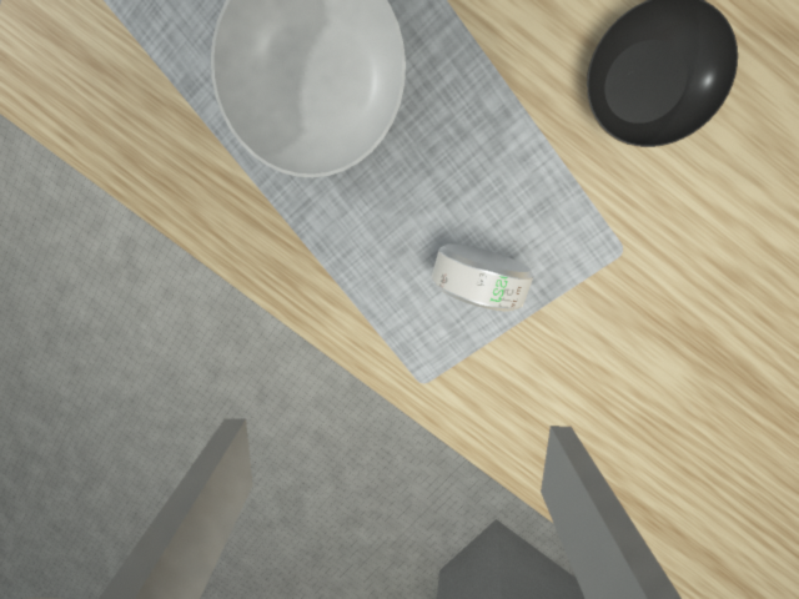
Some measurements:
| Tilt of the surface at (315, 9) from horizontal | 29 deg |
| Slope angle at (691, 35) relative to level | 43 deg |
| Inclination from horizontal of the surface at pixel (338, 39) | 0 deg |
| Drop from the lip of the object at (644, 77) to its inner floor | 3.0 centimeters |
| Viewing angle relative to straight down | 19 deg |
